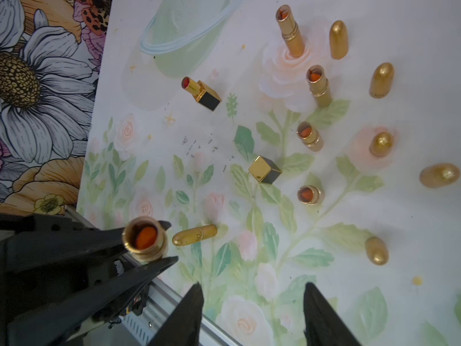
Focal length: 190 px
[request] Would the gripper have to move left or right to meet the gold lipstick cap at (339, 30)?
[reply] right
[request] If the gripper moves 13 inches in the direction it points, is it still short of the gold lipstick cap at (339, 30), or not?
[reply] no
[request] In the eye-in-hand camera, how far vertically is the gold lipstick cap at (339, 30) from the gripper's approach line, in inches?
[reply] up: 5
